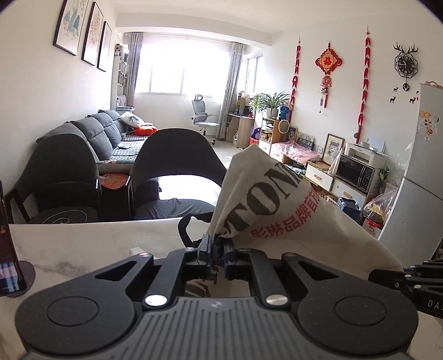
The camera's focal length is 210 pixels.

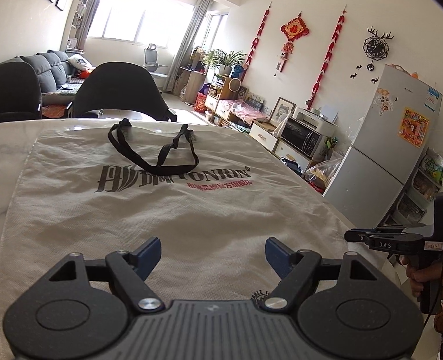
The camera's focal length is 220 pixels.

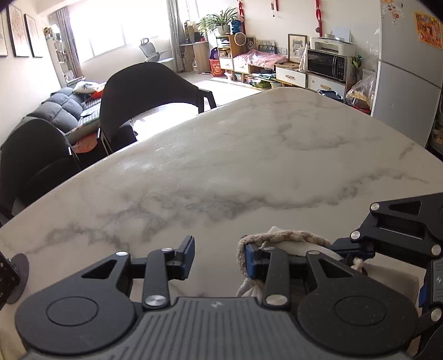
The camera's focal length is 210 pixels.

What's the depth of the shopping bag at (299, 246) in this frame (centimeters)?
~12 cm
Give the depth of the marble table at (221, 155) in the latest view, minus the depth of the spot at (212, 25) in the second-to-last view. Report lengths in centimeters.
-381 cm
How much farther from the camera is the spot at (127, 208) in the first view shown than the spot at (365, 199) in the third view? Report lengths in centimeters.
64 cm
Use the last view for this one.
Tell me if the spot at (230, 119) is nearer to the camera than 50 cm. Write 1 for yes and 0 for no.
1
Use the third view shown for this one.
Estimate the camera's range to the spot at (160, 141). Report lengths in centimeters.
~34 cm
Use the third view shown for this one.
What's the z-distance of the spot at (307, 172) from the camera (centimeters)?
~24 cm
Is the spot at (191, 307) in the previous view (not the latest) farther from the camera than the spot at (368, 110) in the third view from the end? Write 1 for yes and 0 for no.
0
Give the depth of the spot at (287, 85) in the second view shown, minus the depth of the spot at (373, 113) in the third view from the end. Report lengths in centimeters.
88 cm
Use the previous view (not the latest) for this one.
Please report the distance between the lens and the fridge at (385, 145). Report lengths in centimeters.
~122 cm
